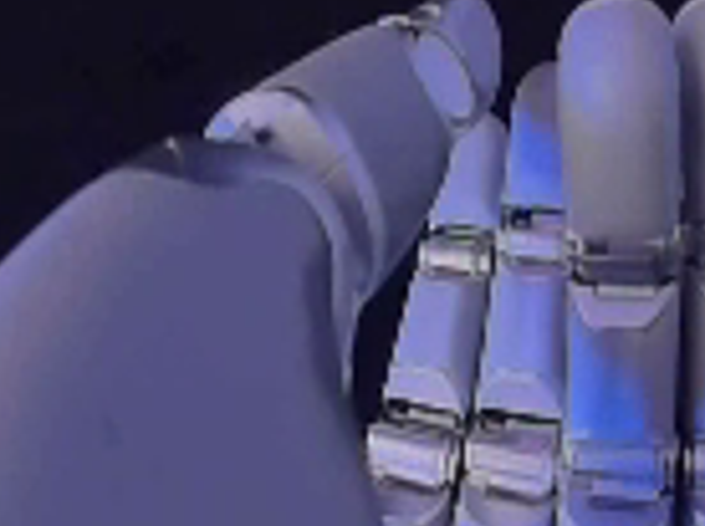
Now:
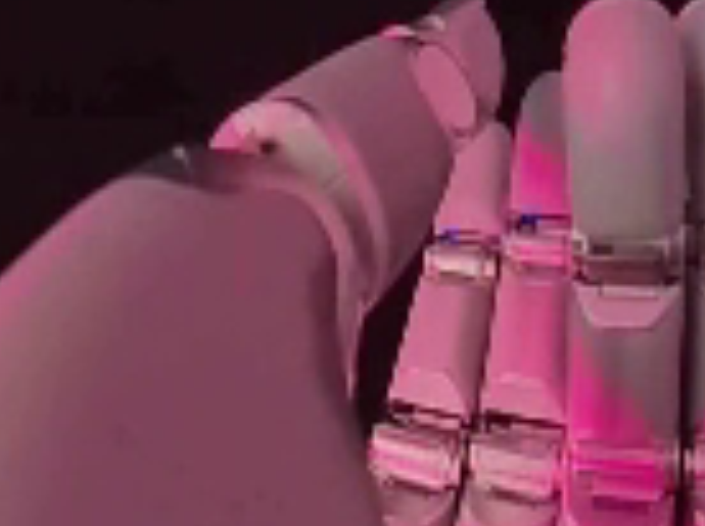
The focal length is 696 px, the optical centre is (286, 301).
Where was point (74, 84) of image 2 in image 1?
[92, 56]
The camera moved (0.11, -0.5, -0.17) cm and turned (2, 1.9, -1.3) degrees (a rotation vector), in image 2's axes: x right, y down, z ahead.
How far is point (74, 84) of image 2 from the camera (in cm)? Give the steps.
In image 1: (92, 56)
Lens distortion: too large to triangulate
Depth: about 84.2 cm
